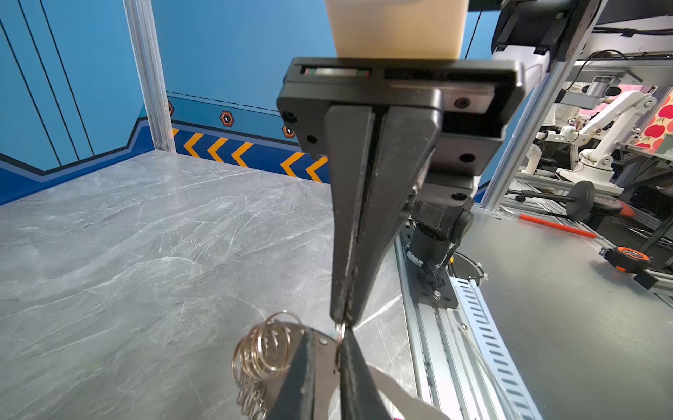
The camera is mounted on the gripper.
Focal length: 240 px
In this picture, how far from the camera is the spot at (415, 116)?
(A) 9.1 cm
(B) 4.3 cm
A
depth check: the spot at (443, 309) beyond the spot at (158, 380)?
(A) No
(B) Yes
B
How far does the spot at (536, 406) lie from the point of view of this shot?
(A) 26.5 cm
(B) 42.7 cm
A
